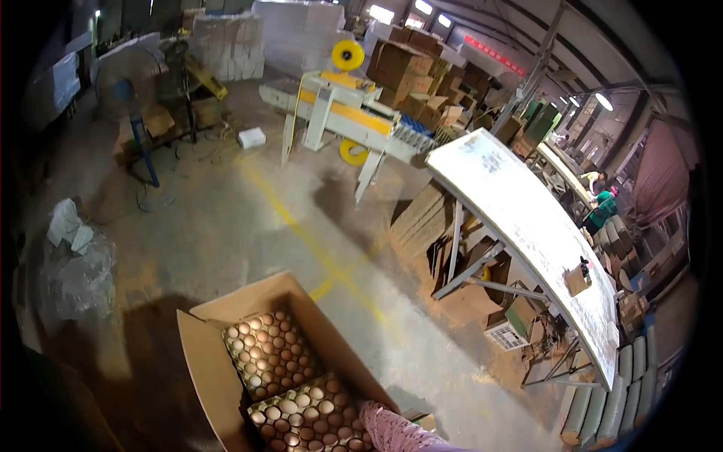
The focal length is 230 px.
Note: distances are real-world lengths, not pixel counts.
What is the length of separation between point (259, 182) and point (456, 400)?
2.207 m

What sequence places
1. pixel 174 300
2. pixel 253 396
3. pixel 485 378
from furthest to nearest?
pixel 485 378
pixel 174 300
pixel 253 396

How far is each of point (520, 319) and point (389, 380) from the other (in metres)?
0.989

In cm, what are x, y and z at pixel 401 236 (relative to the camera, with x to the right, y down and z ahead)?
(36.2, 10.1, 166.0)

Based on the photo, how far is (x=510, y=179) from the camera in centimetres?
136.9

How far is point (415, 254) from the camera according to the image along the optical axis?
1.602 meters

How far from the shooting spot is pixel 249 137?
204.3cm

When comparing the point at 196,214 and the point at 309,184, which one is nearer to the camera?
the point at 196,214

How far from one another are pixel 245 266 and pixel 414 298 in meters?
1.140

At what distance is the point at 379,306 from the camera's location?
53.83 inches

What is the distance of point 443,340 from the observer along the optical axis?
133.9 cm

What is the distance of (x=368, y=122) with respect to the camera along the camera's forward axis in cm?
138.1

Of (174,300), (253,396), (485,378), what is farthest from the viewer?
(485,378)

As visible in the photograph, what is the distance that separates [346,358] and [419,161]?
4.118 ft

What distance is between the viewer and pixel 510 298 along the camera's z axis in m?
1.516

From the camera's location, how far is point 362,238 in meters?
1.628

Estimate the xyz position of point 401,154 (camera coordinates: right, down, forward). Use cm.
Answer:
(32.6, -44.6, 145.8)

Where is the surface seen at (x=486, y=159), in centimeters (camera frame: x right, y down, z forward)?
(96.0, -44.4, 139.6)

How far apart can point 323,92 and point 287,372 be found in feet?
4.880

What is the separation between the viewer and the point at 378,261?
4.979ft

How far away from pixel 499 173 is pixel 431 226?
0.644 metres

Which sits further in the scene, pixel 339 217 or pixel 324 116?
pixel 339 217

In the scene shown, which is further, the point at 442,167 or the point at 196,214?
the point at 196,214
